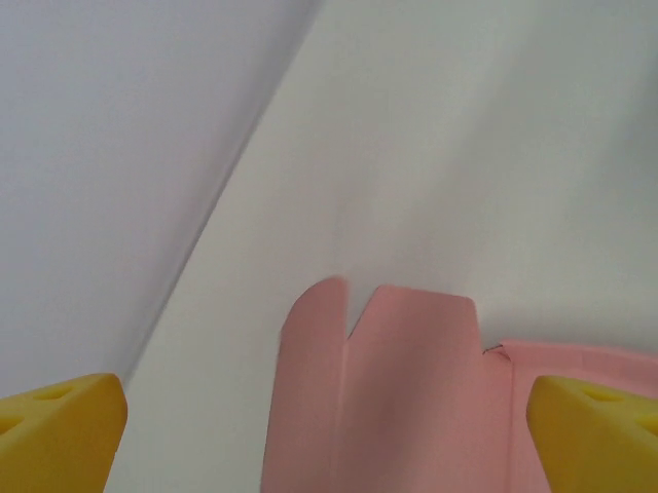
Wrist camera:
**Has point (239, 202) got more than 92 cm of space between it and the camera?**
no

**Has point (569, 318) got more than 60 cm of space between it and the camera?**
no

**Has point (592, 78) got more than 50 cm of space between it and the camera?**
no

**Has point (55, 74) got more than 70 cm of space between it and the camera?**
no

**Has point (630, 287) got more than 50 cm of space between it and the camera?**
no

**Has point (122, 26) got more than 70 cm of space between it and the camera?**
no

